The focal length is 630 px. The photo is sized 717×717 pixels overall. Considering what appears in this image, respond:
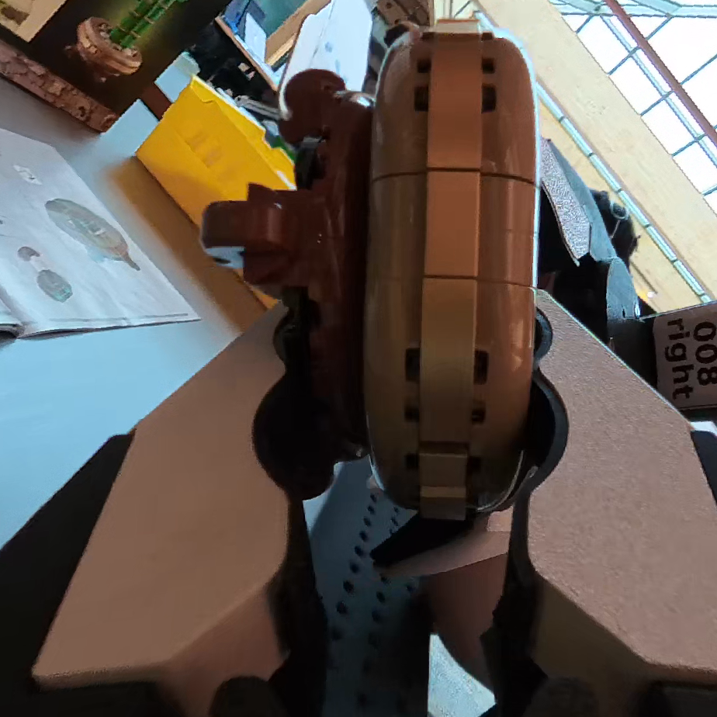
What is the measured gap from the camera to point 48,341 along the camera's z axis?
329mm

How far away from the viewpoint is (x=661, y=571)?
0.069 meters

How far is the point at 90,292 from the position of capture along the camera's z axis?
0.396m

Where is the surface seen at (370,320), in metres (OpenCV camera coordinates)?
(0.002, -0.006, 0.098)

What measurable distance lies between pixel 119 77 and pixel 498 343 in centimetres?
60.8

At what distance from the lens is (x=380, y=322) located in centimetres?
9.6

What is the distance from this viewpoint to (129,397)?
352mm

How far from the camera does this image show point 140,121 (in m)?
0.789

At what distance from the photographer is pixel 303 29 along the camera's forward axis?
1.420 meters

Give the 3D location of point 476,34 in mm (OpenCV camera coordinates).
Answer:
(19, -52, 99)

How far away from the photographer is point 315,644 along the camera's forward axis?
284 mm

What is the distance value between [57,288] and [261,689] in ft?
1.147

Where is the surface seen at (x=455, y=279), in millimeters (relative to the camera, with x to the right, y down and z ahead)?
(15, -12, 91)

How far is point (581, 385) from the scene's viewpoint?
99 millimetres
